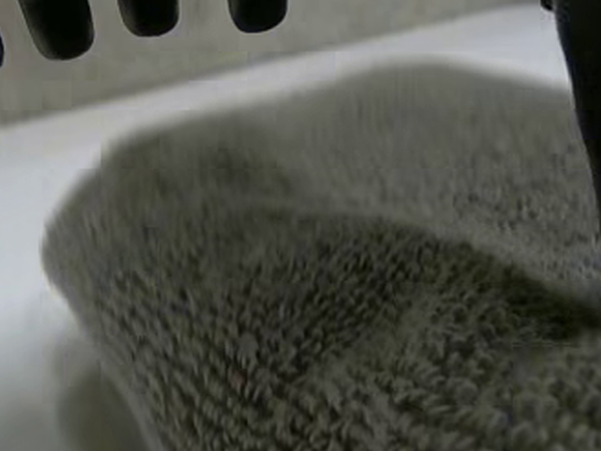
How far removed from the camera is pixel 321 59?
76.7 centimetres

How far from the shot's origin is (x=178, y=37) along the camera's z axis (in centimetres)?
70.2

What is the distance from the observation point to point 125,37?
2.209ft

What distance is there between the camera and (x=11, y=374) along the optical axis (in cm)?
28.0

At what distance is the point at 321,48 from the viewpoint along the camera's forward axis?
2.618ft

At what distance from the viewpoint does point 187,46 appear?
2.332 ft

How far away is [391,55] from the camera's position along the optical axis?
2.490ft

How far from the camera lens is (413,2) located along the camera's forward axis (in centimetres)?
85.1

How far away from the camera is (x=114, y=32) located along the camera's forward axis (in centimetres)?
66.6
